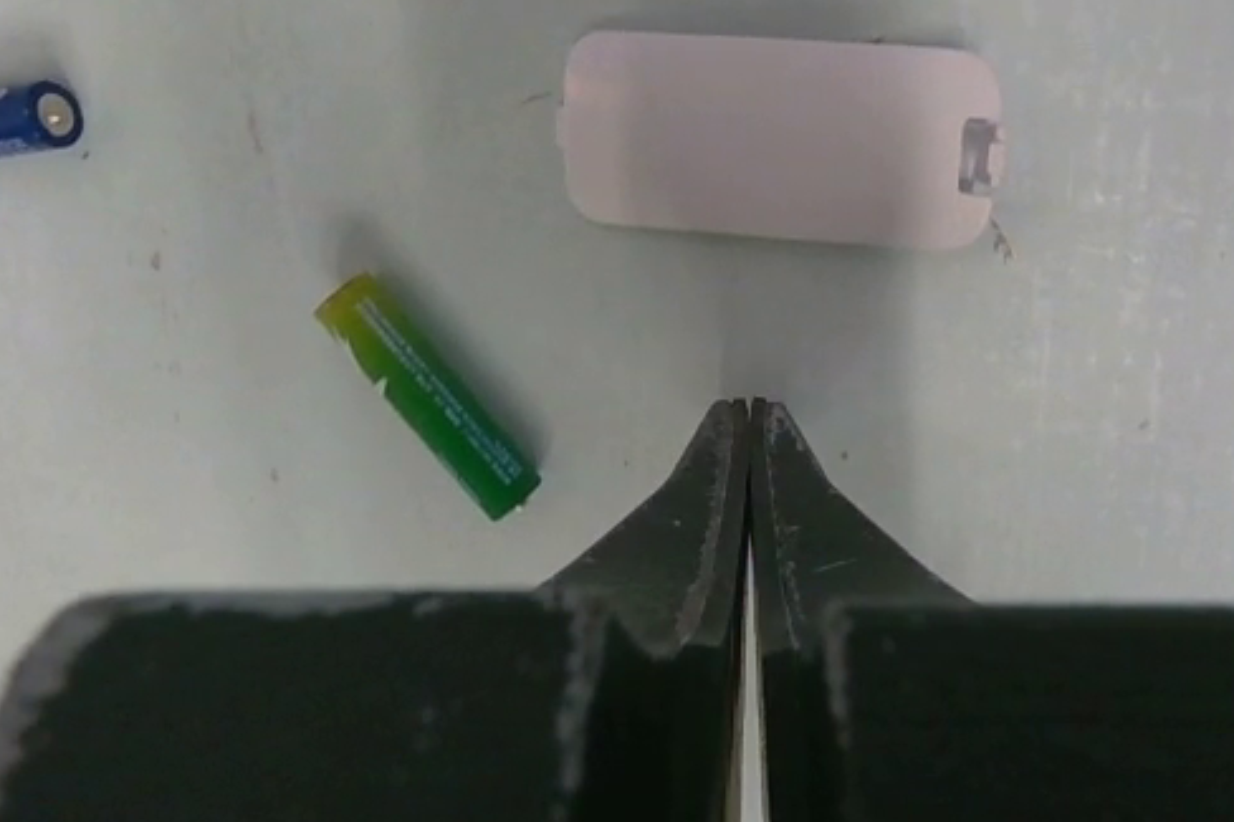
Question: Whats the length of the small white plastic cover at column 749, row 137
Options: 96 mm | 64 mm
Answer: 64 mm

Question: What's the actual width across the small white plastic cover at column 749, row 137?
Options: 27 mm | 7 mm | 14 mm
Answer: 27 mm

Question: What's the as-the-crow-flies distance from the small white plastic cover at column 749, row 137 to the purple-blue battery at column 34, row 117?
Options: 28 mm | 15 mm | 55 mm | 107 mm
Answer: 107 mm

